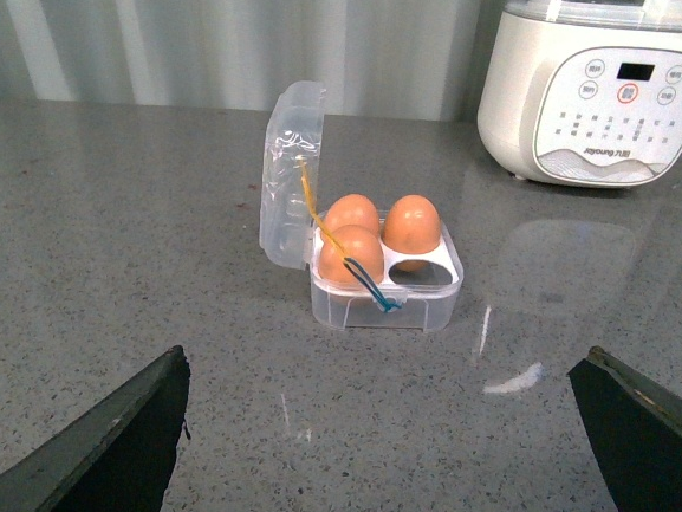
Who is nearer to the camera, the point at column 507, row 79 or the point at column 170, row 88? The point at column 507, row 79 and the point at column 170, row 88 differ in depth, and the closer of them is the point at column 507, row 79.
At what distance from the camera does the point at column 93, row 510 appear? The point at column 93, row 510 appears at a camera distance of 6.7cm.
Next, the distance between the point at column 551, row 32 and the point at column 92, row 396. The direct distance between the point at column 551, row 32 and the point at column 92, row 396 works out to 47.8cm.
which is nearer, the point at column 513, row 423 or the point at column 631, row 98 Between the point at column 513, row 423 and the point at column 631, row 98, the one closer to the camera is the point at column 513, row 423.
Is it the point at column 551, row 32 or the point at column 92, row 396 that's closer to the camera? Of the point at column 551, row 32 and the point at column 92, row 396, the lower depth value goes to the point at column 92, row 396.
